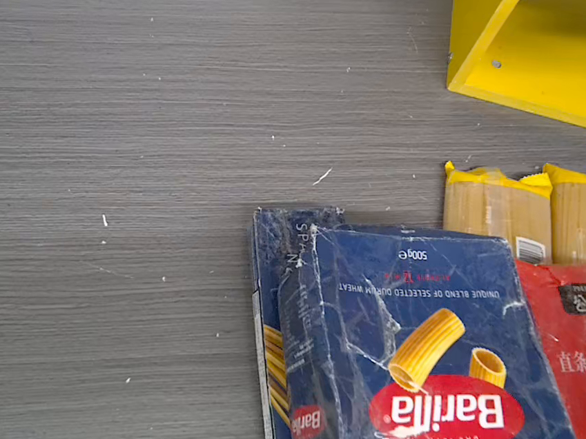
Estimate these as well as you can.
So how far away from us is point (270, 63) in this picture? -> Approx. 461 mm.
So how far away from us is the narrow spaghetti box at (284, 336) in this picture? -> Approx. 283 mm.
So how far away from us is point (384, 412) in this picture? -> Approx. 246 mm.
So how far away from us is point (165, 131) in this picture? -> Approx. 405 mm.
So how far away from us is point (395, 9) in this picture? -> Approx. 523 mm.
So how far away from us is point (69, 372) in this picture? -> Approx. 306 mm.
